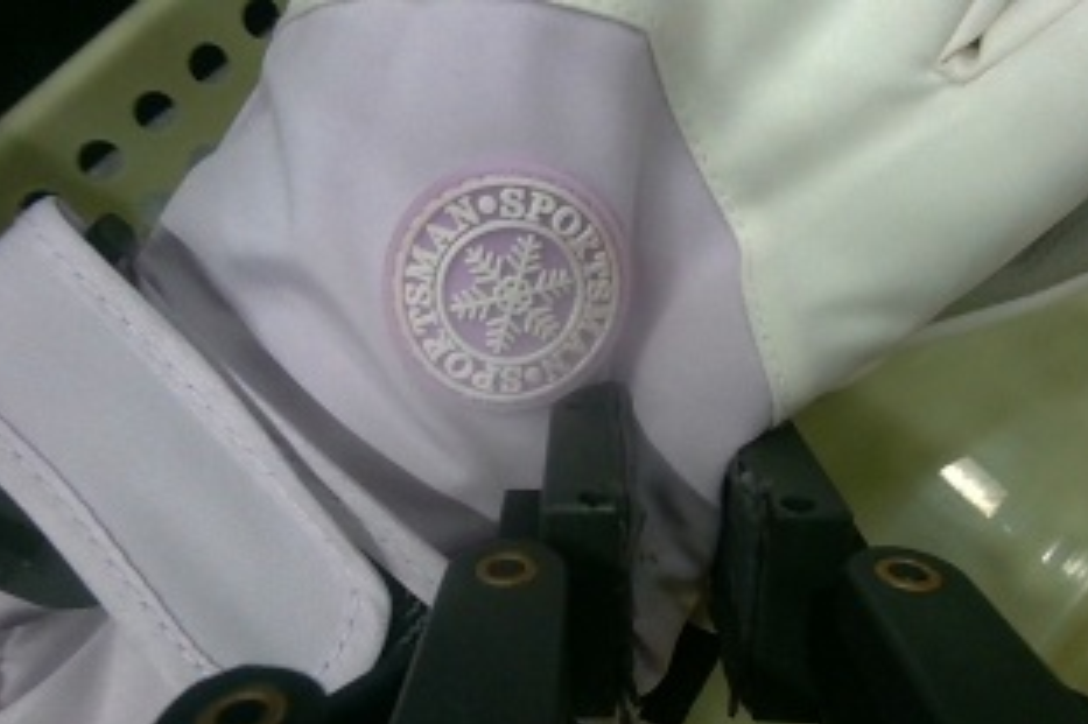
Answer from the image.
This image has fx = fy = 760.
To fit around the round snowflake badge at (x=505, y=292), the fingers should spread 2.7 centimetres.
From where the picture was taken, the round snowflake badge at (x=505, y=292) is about 9.0 centimetres away.
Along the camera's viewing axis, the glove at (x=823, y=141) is 8.9 centimetres out.
